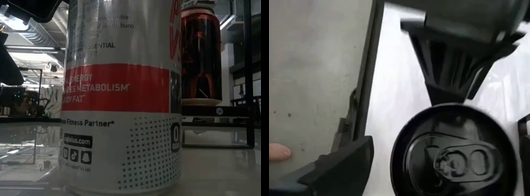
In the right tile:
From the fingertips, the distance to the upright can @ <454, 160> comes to 21 mm.
